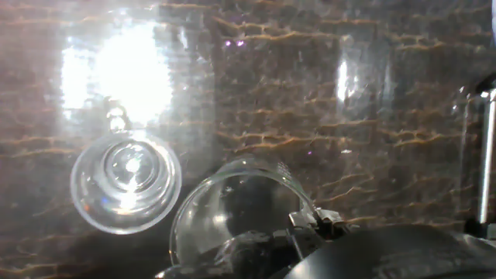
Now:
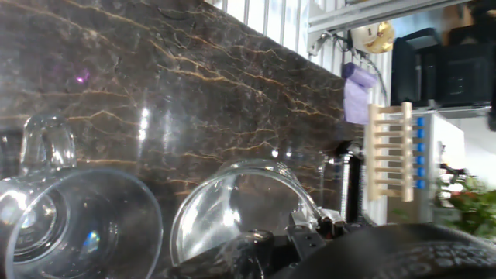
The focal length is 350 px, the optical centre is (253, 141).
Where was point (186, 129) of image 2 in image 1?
[257, 88]
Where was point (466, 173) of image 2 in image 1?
out of view
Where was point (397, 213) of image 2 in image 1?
out of view
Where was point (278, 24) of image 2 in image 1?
out of view
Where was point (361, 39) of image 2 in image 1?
out of view
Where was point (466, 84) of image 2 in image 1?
out of view
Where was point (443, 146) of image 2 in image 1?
out of view
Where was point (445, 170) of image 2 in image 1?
out of view
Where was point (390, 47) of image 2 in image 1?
out of view
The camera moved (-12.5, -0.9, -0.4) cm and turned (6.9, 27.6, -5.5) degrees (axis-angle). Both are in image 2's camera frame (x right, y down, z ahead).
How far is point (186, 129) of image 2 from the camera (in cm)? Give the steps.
In image 1: (257, 88)
Lens distortion: small
Corrected for the turn = (257, 88) rotated by (-6.9, -27.6, 5.5) degrees = (80, 120)
Disparity in x = 80 − 186 = -106 px
Pixels from centre = 80 − 253 = -173 px
Depth = (focal length × move right − pixels from centre × move ahead) / disparity = (350 × (-12.5) − (-173) × (-0.4)) / (-106) = (-4375 − 69.2) / (-106) = -4444.2 / (-106) = 41.9 cm
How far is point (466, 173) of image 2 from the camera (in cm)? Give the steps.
In image 1: out of view, so can't triangulate
Estimated depth ≈ 202.9 cm
